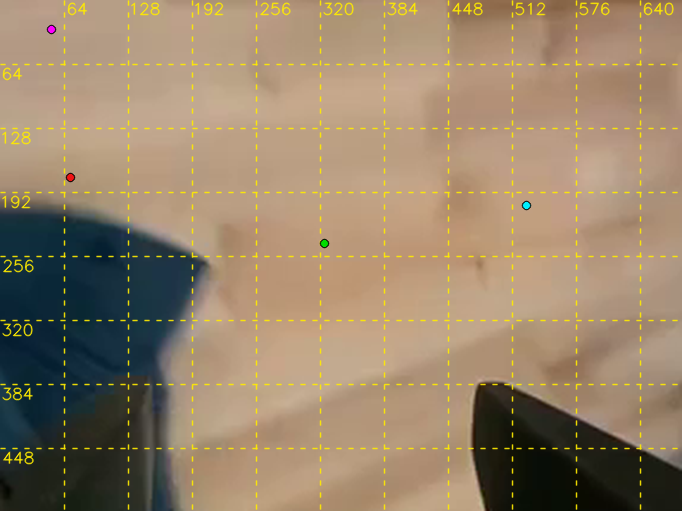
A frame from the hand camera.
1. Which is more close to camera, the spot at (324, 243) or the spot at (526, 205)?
the spot at (324, 243)
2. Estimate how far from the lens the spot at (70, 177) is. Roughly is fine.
approximately 29 cm
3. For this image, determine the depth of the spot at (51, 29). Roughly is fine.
approximately 28 cm
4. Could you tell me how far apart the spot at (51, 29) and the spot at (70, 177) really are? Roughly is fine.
approximately 6 cm
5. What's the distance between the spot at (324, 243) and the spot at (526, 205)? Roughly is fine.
approximately 15 cm
